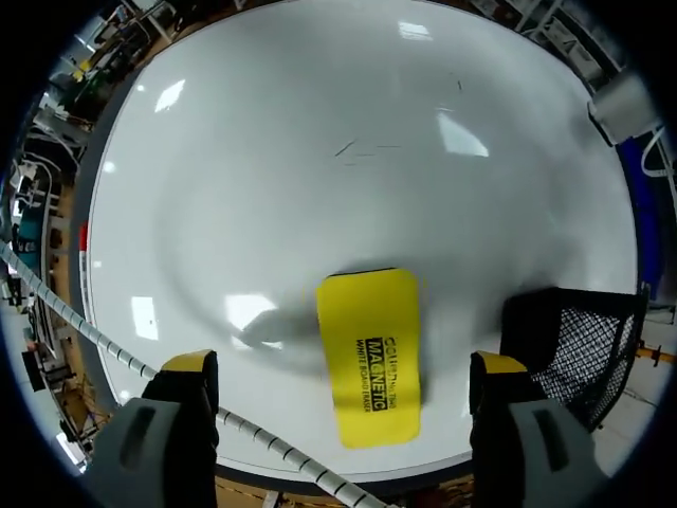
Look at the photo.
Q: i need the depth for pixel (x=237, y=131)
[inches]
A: ~5.4 inches
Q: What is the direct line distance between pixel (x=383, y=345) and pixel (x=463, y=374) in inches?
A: ~3.1 inches
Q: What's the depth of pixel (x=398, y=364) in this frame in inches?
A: ~4.0 inches
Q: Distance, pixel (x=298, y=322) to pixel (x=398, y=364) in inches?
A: ~2.5 inches
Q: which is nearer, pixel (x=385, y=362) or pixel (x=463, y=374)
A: pixel (x=385, y=362)
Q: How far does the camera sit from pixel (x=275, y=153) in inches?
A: ~5.3 inches
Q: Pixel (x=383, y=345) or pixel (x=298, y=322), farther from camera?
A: pixel (x=298, y=322)
